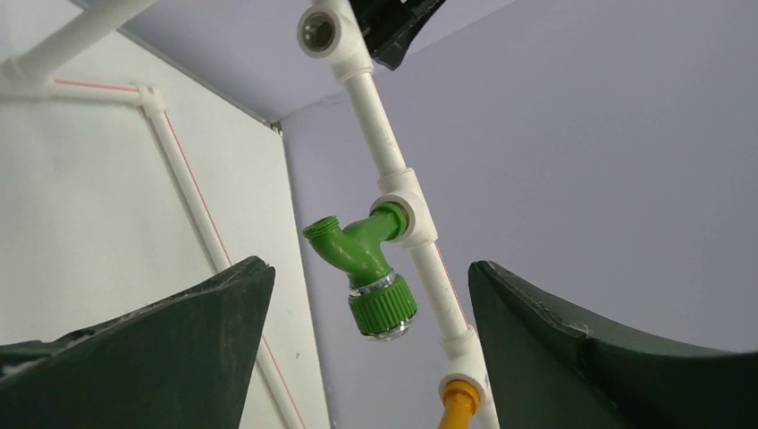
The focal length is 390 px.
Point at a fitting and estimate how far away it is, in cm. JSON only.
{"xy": [383, 303], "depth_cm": 22.0}
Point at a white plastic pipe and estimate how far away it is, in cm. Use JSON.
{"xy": [62, 51], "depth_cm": 38.2}
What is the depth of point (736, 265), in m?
0.546
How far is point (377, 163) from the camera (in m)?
0.316
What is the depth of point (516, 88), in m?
0.752
